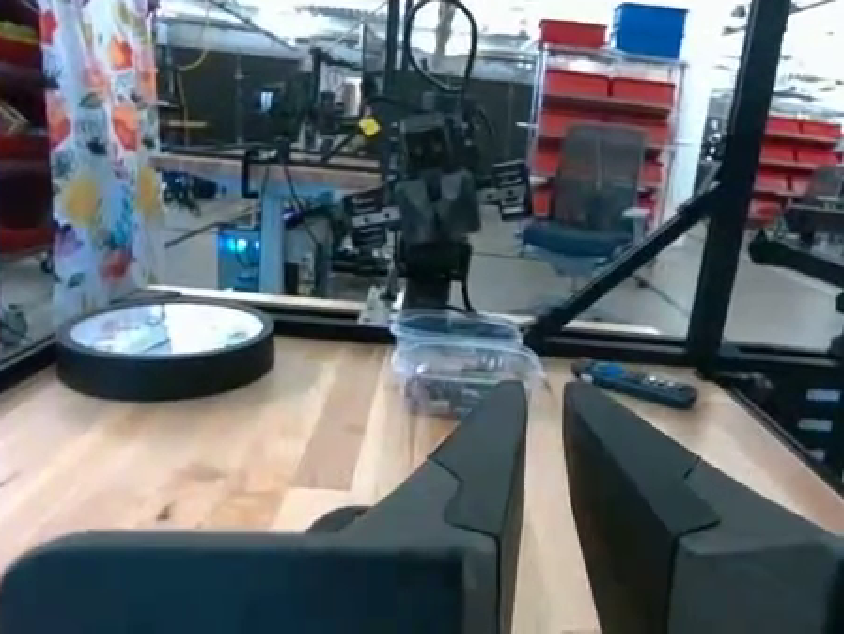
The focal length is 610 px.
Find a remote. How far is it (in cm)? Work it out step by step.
Pixel: (602, 369)
Endpoints: (572, 365), (693, 399)
Span in pixels = √((693 - 572)² + (399 - 365)²) = 126 px
Physical span ≈ 14.6 cm
Distance from the camera = focal length · physical span / span in pixels = 610 · 14.6 / 126 = 70.7 cm
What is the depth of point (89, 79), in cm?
258.5
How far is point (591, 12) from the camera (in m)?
4.814
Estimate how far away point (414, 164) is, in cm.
59.9
